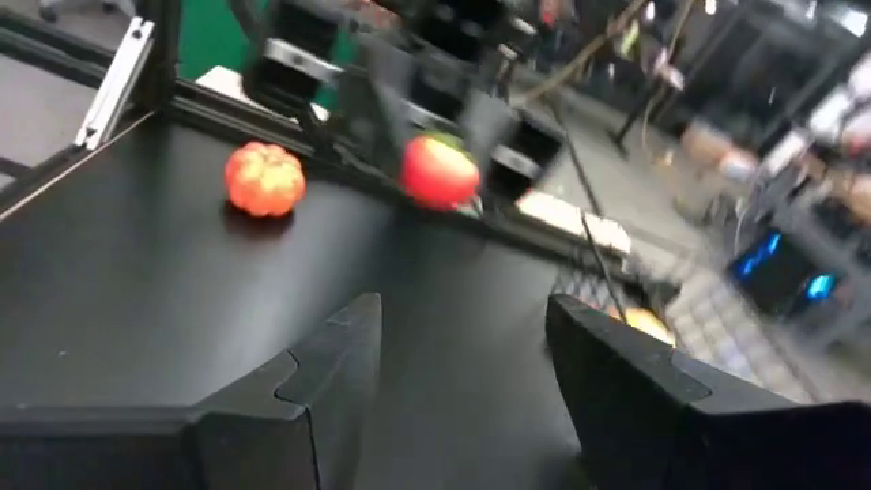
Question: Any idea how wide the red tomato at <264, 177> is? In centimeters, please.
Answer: 7.6 centimeters

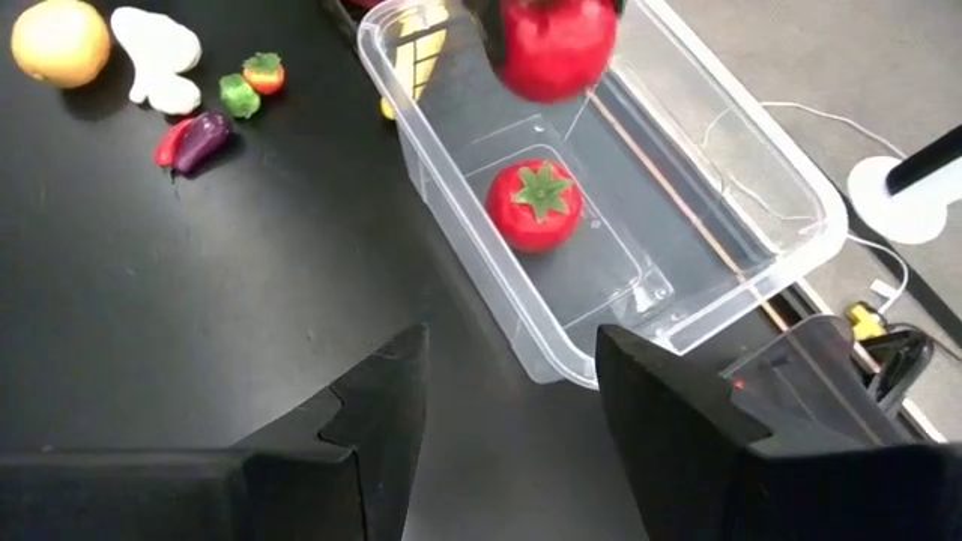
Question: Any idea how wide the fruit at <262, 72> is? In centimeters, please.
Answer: 3.4 centimeters

